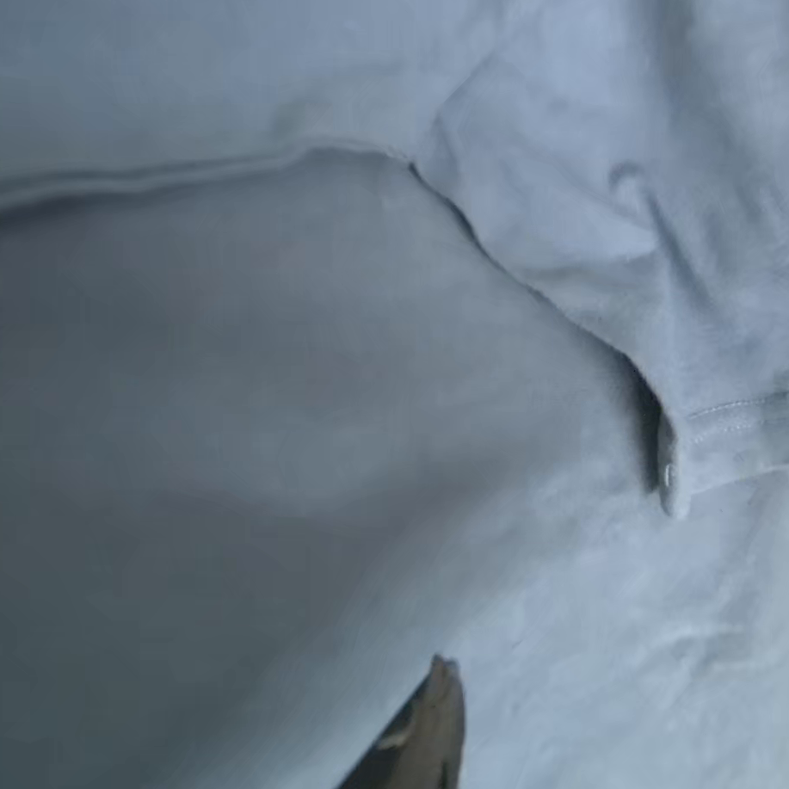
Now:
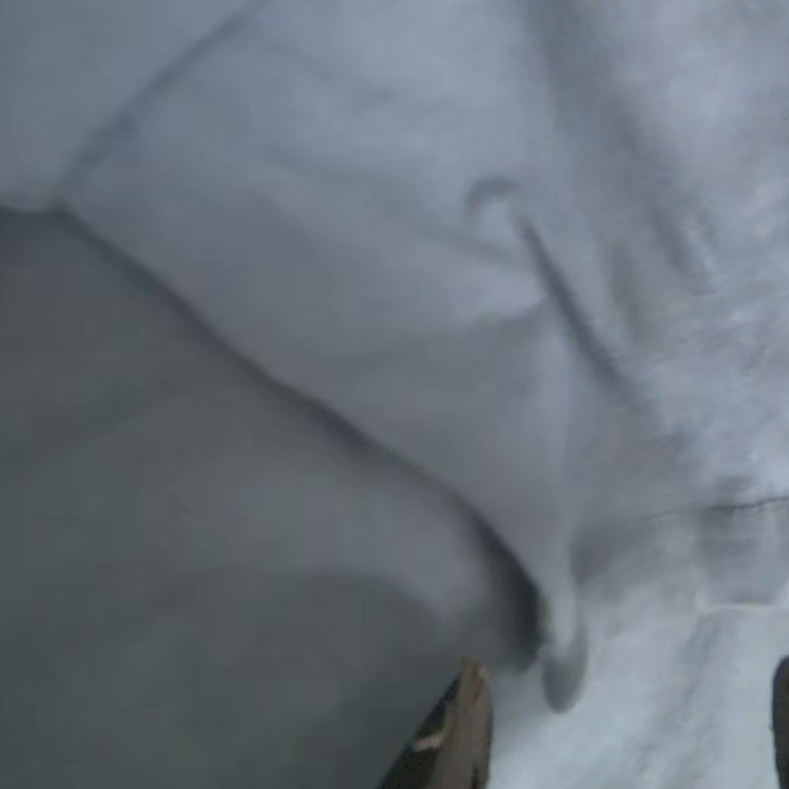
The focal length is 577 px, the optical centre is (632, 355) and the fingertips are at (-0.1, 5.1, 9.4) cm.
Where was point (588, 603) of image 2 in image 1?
[684, 458]
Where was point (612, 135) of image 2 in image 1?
[713, 135]
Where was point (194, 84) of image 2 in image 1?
[473, 94]
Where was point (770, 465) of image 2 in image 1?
out of view
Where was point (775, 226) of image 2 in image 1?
out of view
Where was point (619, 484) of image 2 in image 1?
[706, 379]
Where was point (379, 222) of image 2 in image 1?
[564, 186]
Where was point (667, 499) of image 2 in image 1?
[738, 391]
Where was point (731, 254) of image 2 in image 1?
out of view
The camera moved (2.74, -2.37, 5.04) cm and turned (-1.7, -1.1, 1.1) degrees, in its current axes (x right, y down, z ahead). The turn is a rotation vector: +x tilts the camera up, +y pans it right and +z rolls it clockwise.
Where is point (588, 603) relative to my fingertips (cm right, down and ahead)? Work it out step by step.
Same point in image 1: (684, 458)
Lens distortion: small
With the camera's turn undone = (684, 458) rotated by (1.7, 1.1, -1.1) degrees = (697, 439)
Shift in y = 439 - 603 = -164 px
Pixels from centre = 439 - 355 = 84 px
Depth = (focal length · move down - pixels from centre · move ahead) / shift = (577 · (-2.37) - 84 · 5.04) / (-164) = (-1367.49 - 423.36) / (-164) = -1790.85 / (-164) = 10.9 cm
Right of the camera ≈ -0.8 cm
Down from the camera ≈ 4.4 cm
From the fingertips = (right, down, depth) - fingertips = (-0.8, 4.4, 10.9) - (-0.1, 5.1, 9.4) = (-0.7, -0.7, 1.5) cm
Would closing now pinch that exact spot? no
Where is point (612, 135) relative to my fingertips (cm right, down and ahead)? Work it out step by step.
Same point in image 1: (713, 135)
Lens distortion: small
With the camera's turn undone = (713, 135) rotated by (1.7, 1.1, -1.1) degrees = (721, 113)
Shift in x = 721 - 612 = 109 px
Pixels from centre = 721 - 632 = 89 px
Depth = (focal length · move right - pixels from centre · move ahead) / shift = (577 · 2.74 - 89 · 5.04) / 109 = (1580.98 - 448.56) / 109 = 1132.42 / 109 = 10.4 cm
Right of the camera ≈ -0.4 cm
Down from the camera ≈ -3.7 cm
From the fingertips = (right, down, depth) - fingertips = (-0.4, -3.7, 10.4) - (-0.1, 5.1, 9.4) = (-0.3, -8.8, 1.0) cm
Would closing now pinch that exact spot? no
